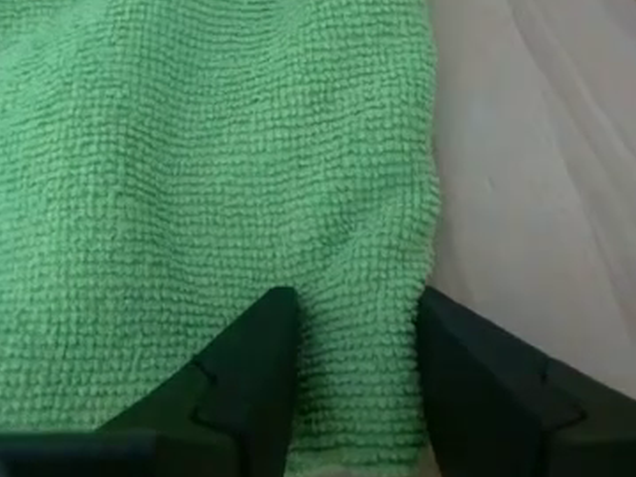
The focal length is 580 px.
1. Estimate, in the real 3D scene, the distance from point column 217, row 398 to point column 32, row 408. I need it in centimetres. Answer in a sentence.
A straight line from point column 217, row 398 to point column 32, row 408 would be 5.3 cm long.
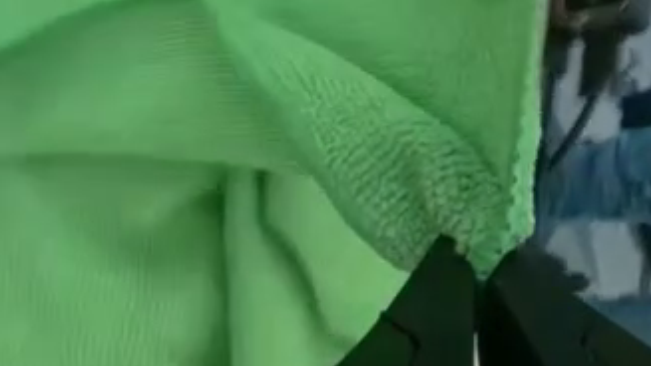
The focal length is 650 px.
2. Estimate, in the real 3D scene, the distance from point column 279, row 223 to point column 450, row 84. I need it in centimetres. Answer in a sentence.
A straight line from point column 279, row 223 to point column 450, row 84 would be 7.5 cm long.
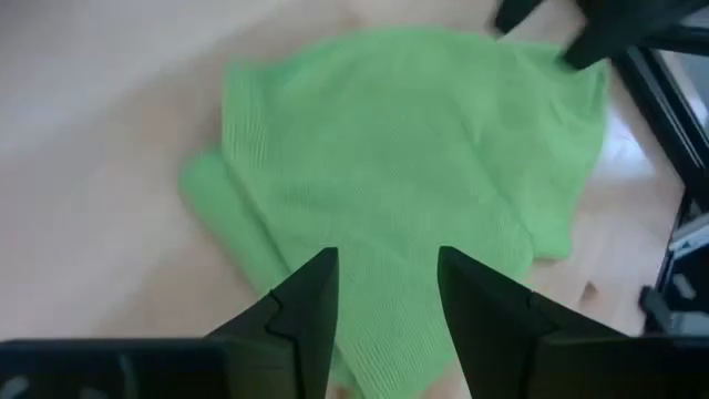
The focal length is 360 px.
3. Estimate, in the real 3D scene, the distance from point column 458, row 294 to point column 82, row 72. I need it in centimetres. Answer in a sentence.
A straight line from point column 458, row 294 to point column 82, row 72 would be 19.2 cm long.
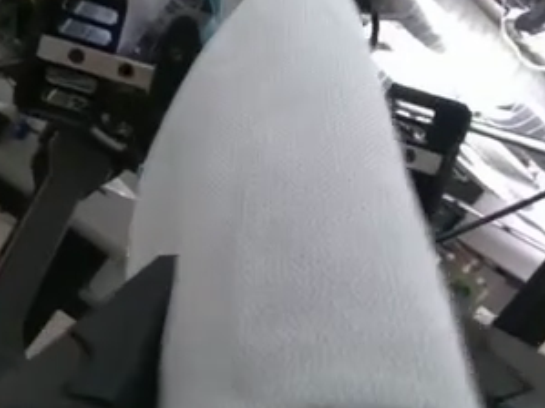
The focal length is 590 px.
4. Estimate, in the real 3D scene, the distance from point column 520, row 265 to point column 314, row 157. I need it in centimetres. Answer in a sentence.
A straight line from point column 520, row 265 to point column 314, row 157 would be 478.9 cm long.
